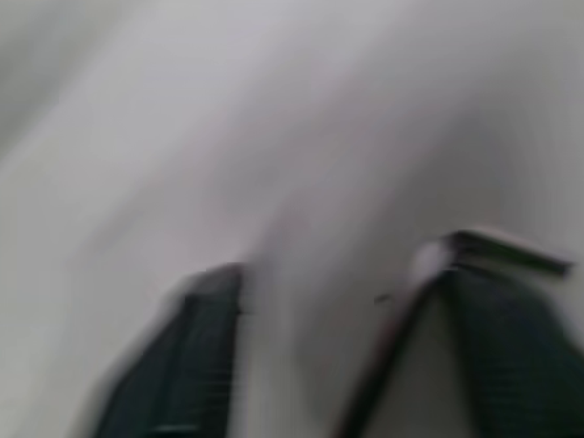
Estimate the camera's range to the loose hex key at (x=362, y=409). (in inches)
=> 3.3 inches
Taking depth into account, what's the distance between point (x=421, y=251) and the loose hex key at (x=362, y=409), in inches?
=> 1.2 inches
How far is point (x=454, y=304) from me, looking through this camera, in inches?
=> 3.1 inches
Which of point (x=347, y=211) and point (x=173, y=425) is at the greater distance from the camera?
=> point (x=347, y=211)
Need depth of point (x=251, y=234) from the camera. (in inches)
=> 4.5 inches
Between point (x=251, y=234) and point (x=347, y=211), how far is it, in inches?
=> 0.8 inches
